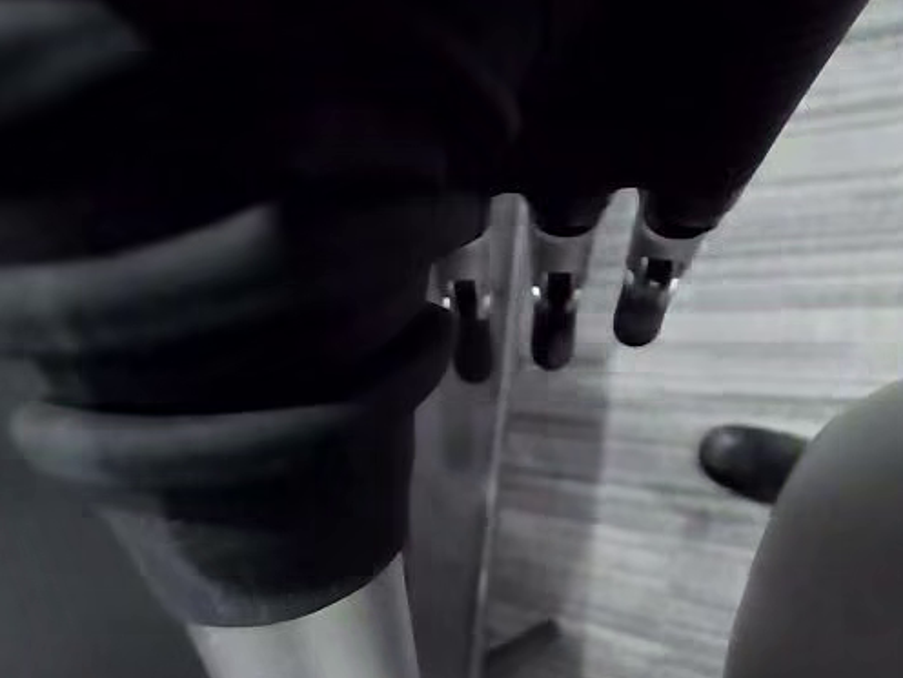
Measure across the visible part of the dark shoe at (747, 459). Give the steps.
True size ≈ 7.0 cm
Opposite edges: (736, 493), (759, 428)
Apparent size = √((759 - 736)² + (493 - 428)²) = 69 px
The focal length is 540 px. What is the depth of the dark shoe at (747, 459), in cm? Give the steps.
Distance from the camera = focal length × true size / apparent size = 540 × 7.0 / 69 = 54.8 cm
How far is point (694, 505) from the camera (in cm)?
57.8
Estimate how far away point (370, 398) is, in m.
0.062
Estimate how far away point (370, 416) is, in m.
0.063
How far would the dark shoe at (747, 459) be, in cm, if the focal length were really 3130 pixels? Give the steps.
Distance from the camera = focal length × true size / apparent size = 3130 × 7.0 / 69 = 317.5 cm
